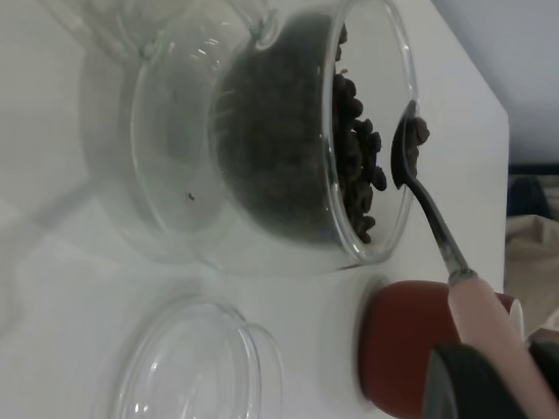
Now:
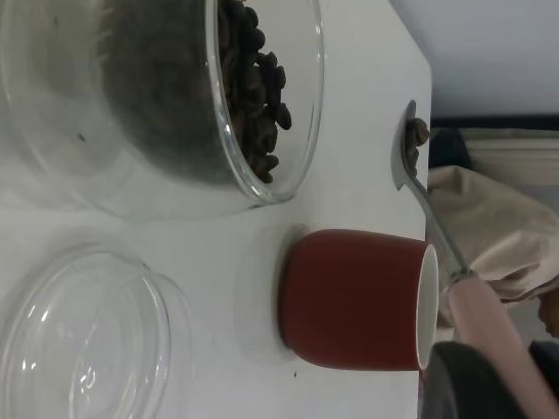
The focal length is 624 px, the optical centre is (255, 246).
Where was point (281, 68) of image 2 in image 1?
[377, 134]
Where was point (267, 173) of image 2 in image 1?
[365, 233]
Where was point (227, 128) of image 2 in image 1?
[335, 193]
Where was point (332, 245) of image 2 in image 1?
[415, 297]
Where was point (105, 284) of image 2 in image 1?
[206, 332]
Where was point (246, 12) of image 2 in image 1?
[346, 84]
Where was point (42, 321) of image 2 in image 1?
[153, 366]
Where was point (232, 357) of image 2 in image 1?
[316, 406]
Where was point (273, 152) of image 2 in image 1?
[369, 213]
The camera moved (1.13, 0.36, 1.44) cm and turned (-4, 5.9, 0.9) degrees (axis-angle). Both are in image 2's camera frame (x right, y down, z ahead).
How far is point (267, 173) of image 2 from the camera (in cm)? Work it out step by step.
In image 1: (365, 233)
Lens distortion: small
Without the rotation = (365, 233) rotated by (4, -5.9, -0.9) degrees = (299, 188)
Disparity in x = 299 - 267 = 32 px
Pixels from centre = 299 - 255 = 44 px
Depth = (focal length × move right - pixels from centre × move ahead) / disparity = (624 × 1.13 - 44 × 1.44) / 32 = (705.12 - 63.36) / 32 = 641.76 / 32 = 20.1 cm
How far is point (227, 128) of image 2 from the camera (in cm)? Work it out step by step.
In image 1: (335, 193)
Lens distortion: small
Without the rotation = (335, 193) rotated by (4, -5.9, -0.9) degrees = (270, 149)
Disparity in x = 270 - 227 = 43 px
Pixels from centre = 270 - 255 = 15 px
Depth = (focal length × move right - pixels from centre × move ahead) / disparity = (624 × 1.13 - 15 × 1.44) / 43 = (705.12 - 21.6) / 43 = 683.52 / 43 = 15.9 cm
